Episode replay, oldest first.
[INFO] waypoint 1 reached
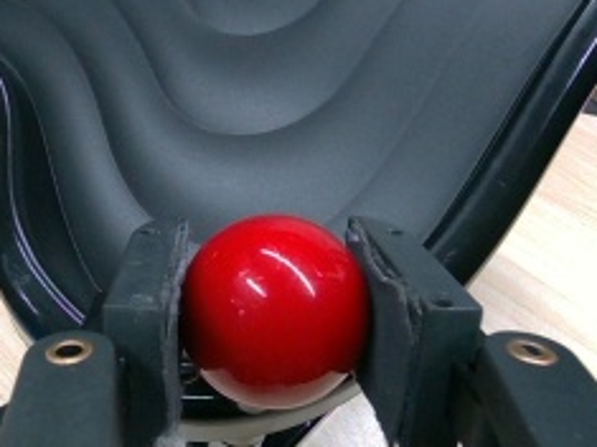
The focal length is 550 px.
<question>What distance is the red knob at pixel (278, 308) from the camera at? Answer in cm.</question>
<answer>8.3</answer>
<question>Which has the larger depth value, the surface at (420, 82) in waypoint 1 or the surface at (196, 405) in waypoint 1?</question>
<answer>surface at (420, 82) in waypoint 1</answer>
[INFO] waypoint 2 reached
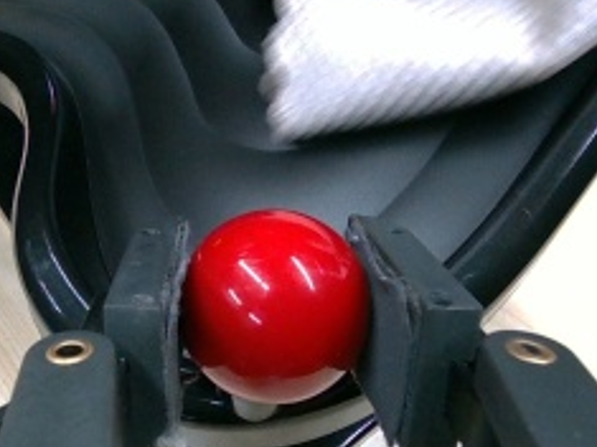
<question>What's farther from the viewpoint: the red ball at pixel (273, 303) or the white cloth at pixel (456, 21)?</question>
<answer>white cloth</answer>
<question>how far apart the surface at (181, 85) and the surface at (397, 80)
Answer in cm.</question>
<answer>7.0</answer>
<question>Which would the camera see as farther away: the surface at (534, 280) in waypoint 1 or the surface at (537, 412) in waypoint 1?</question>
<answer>surface at (534, 280) in waypoint 1</answer>
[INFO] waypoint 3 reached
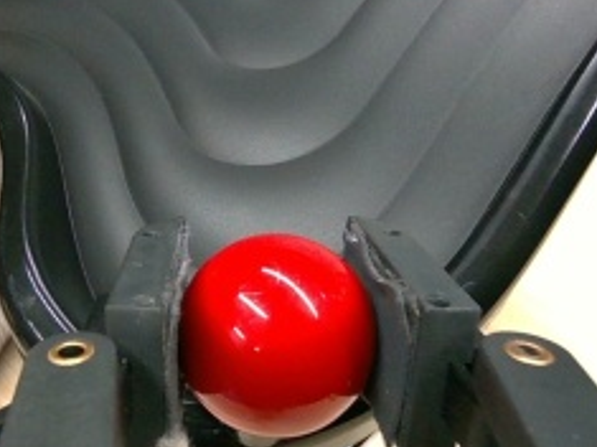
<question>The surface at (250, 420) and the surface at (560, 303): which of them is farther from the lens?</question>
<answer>surface at (560, 303)</answer>
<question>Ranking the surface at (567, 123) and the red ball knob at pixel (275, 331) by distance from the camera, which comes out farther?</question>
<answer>surface at (567, 123)</answer>
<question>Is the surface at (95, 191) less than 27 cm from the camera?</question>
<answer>yes</answer>
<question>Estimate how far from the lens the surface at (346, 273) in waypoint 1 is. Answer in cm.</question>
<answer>9.0</answer>
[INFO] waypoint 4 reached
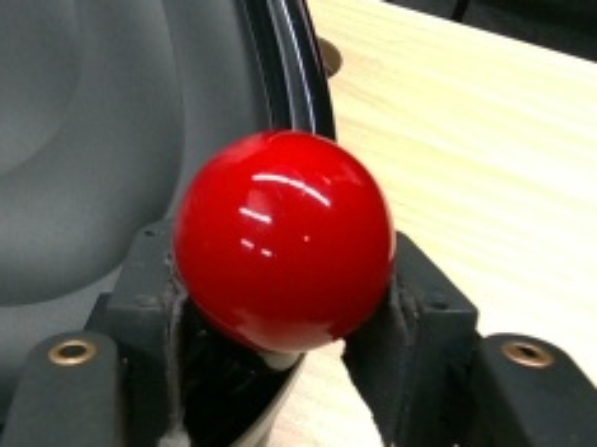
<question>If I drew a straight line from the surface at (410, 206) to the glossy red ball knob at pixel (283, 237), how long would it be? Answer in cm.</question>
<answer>20.6</answer>
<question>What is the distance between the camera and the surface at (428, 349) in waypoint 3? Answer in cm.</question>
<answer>7.3</answer>
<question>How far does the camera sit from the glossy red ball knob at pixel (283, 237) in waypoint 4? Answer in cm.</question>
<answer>7.7</answer>
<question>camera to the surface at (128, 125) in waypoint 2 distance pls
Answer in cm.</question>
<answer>16.5</answer>
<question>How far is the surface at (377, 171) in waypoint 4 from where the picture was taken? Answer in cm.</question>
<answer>28.7</answer>
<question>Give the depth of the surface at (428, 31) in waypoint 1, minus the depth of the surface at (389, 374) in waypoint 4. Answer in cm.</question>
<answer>7.2</answer>
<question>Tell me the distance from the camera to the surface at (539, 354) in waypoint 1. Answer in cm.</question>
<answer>7.3</answer>
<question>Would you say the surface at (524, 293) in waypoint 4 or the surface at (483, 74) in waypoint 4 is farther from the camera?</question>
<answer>surface at (483, 74) in waypoint 4</answer>
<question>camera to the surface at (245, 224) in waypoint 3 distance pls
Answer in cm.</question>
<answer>12.8</answer>
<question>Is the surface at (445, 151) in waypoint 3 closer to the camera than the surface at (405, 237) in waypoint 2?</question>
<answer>no</answer>
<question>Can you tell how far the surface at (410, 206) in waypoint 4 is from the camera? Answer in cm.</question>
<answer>27.5</answer>
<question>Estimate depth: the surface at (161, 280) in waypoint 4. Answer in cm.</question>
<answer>8.2</answer>
